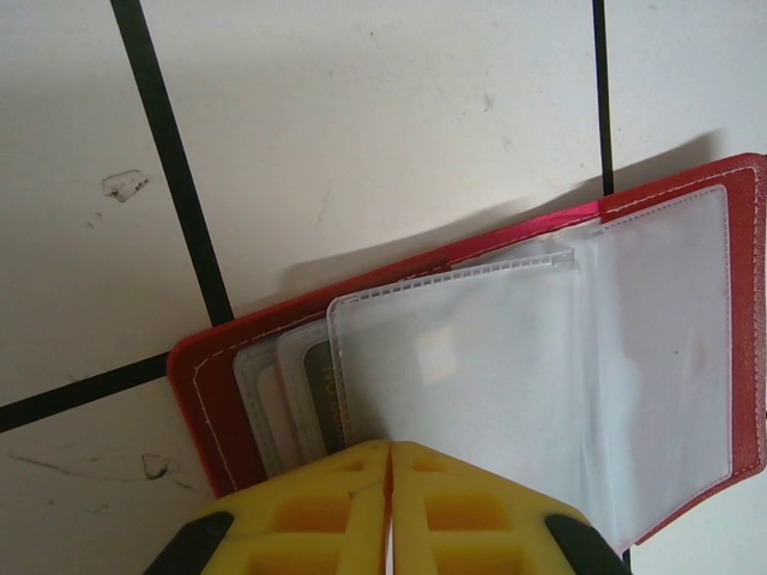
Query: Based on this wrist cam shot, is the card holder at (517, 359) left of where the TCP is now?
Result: No.
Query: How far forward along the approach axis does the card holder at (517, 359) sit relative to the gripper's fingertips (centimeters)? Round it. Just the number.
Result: 2
